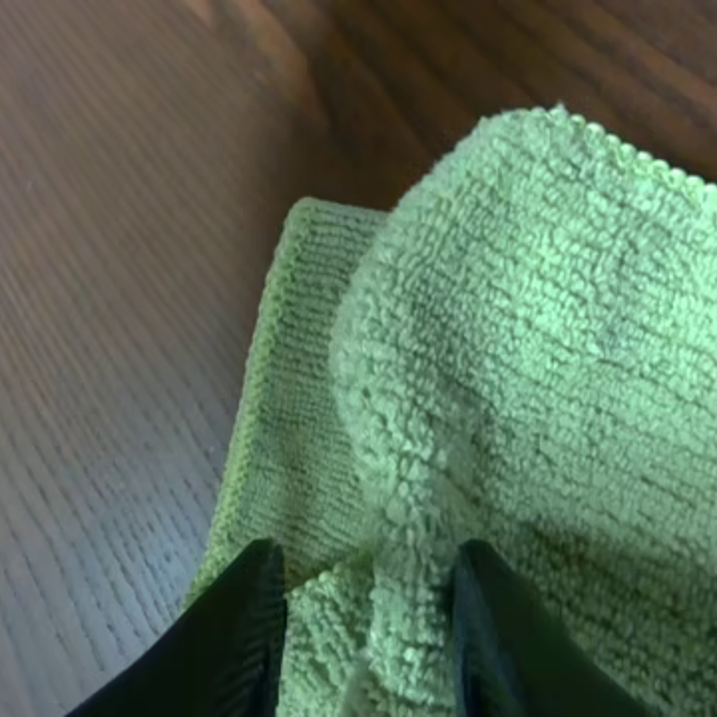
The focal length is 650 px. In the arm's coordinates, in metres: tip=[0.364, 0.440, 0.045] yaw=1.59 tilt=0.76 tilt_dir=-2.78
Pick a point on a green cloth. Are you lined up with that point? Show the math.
Green cloth: pixel (594, 369)
Spot straight below the gripper: (436, 576)
Gap right in the image ≈ 0.037 m
Gap up in the image ≈ 0.037 m
Image right, in the arm's axes = (cos(yaw), sin(yaw)) = (cos(1.59), sin(1.59)) = (-0.019, 1.000)
Image up, in the arm's axes = (-sin(yaw), cos(yaw)) = (-1.000, -0.019)
Move = gap right · image right + gap up · image up = 0.037 · (-0.019, 1.000) + 0.037 · (-1.000, -0.019) = (-0.038, 0.036) m
Goal = tip + move = (0.364, 0.440) + (-0.038, 0.036) = (0.326, 0.476) m
Distance to move = √((-0.038)² + 0.036²) = 0.052 m
Lined up (within 0.02 m)? 0.052 ≥ 0.02, so no
